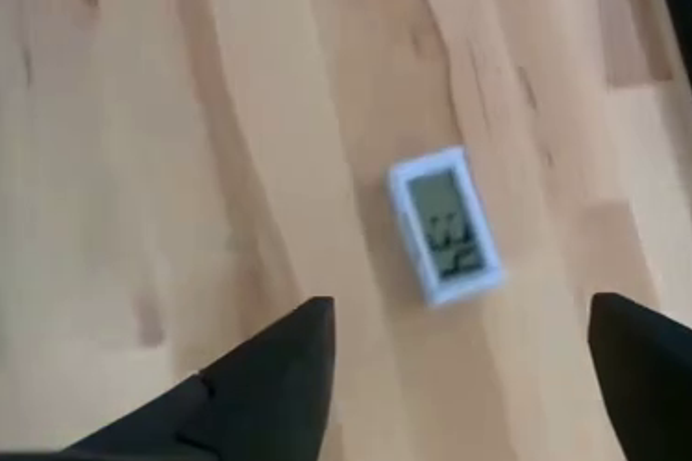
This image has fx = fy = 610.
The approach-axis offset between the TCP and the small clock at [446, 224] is 15 cm.
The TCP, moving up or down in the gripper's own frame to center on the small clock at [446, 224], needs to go 4 cm down.
